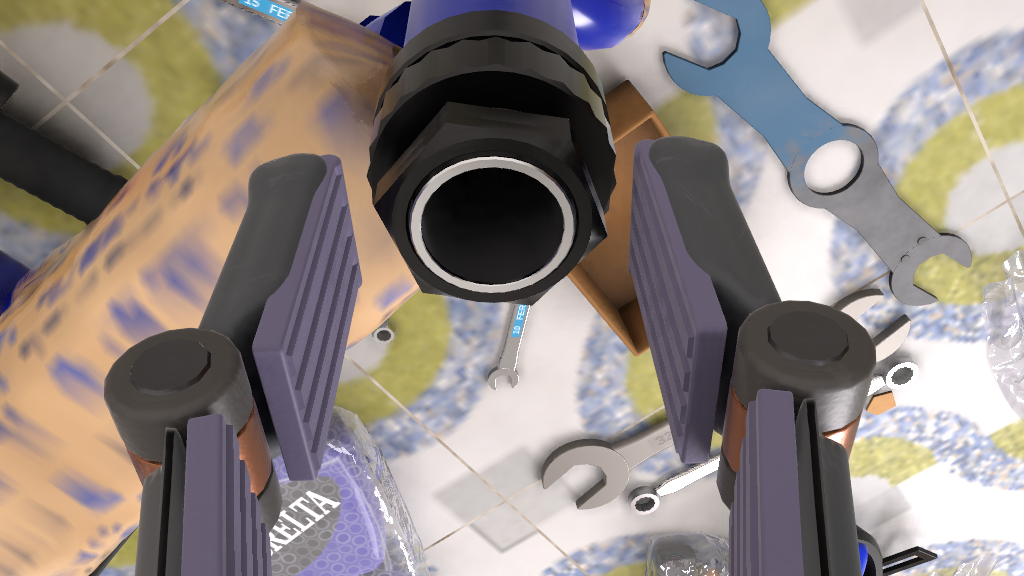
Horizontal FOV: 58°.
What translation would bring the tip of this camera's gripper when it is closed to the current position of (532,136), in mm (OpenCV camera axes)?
(6, -19, -2)

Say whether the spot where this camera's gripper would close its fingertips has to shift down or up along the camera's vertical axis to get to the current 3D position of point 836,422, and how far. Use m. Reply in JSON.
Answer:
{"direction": "down", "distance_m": 0.018}

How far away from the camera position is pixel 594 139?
0.487 feet

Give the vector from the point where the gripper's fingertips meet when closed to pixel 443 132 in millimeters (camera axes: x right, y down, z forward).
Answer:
(-7, -19, -3)

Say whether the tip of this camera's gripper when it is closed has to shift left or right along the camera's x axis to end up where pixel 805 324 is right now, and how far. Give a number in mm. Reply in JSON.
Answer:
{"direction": "right", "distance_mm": 36}

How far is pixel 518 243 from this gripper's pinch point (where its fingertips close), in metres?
0.02

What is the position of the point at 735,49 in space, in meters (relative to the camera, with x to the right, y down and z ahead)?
(0.124, -0.133, 0.513)

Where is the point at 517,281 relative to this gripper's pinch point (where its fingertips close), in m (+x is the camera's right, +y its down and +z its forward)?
(0.004, 0.003, 0.013)

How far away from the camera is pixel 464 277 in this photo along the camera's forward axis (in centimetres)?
15.0

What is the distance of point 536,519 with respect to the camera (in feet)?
2.31

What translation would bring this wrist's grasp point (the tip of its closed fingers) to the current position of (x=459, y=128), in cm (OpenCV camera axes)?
(-0.5, -1.9, -0.3)

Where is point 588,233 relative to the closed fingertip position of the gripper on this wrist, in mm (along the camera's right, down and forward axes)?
(15, -5, 8)

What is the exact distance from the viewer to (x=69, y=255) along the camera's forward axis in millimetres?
206

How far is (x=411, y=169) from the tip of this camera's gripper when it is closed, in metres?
0.02

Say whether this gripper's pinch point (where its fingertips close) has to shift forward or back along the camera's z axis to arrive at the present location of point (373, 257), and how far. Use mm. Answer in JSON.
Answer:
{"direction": "forward", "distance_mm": 61}

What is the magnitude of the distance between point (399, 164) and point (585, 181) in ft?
0.09

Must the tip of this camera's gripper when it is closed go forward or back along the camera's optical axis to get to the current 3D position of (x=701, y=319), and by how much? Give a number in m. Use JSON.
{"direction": "back", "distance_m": 0.030}

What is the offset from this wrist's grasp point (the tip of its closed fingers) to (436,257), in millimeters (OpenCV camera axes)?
(-9, -1, 11)

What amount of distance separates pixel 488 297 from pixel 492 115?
3.1cm

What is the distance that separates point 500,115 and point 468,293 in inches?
1.20
